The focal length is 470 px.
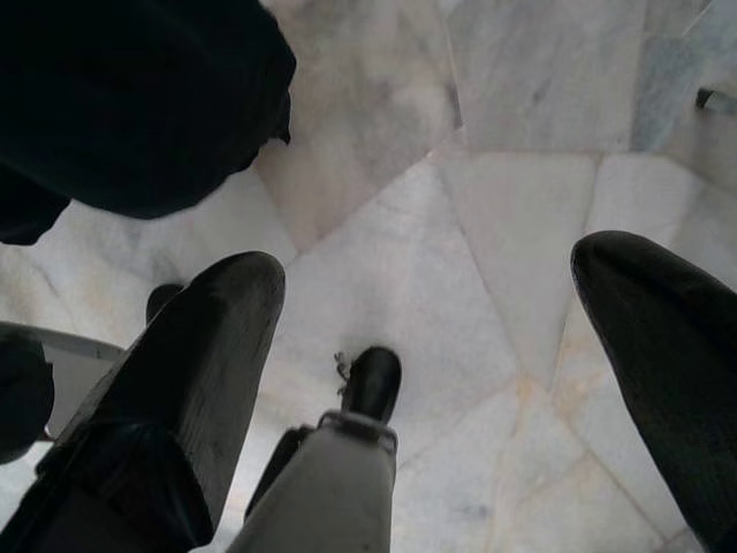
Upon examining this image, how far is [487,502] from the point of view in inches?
26.10

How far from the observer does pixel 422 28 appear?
640 mm

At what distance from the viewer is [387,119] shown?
0.643 meters

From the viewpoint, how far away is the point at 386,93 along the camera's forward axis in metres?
0.643

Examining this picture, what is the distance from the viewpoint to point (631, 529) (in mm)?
664

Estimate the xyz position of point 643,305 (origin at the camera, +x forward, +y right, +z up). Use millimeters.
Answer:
(78, 45, -6)

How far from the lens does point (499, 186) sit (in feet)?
2.115

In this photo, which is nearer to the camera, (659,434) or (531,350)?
(659,434)

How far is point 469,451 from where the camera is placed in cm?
65.9

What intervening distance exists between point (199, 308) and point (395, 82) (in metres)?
0.632

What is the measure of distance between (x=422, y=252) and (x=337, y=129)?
206 mm

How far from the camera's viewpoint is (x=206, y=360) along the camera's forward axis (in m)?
0.064

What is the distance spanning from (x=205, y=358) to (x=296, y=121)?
62.5cm

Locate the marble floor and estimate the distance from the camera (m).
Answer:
(518, 149), 0.643 m

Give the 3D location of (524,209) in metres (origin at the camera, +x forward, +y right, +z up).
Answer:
(0.645, 0.213, 0.084)

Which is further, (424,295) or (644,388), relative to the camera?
(424,295)

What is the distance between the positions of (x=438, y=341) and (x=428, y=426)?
0.400 feet

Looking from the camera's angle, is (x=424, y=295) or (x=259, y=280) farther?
(x=424, y=295)
